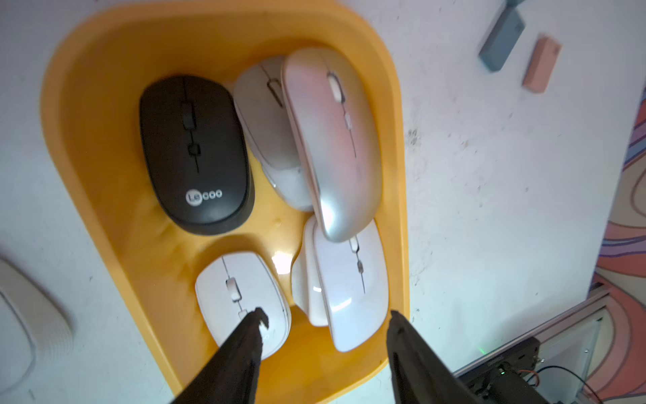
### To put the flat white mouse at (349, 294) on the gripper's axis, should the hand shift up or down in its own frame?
Down.

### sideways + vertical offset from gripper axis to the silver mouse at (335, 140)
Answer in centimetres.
Right 0.7 cm, up 5.8 cm.

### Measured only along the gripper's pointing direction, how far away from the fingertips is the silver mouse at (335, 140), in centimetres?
6.5 cm.

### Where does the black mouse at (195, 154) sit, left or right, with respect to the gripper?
Left.

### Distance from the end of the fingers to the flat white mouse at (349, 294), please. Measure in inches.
2.9 in.

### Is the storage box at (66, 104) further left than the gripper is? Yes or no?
Yes.

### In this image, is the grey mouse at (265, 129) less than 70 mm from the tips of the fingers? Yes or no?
No.

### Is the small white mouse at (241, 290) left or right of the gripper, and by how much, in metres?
Left 0.063 m.

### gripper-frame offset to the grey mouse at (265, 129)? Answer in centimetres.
Left 3.6 cm, up 6.0 cm, forward 8.3 cm.

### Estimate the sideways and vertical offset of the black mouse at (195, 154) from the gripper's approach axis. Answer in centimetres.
Left 7.8 cm, up 4.8 cm.

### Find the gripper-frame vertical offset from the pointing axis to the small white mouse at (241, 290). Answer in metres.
Down 0.050 m.

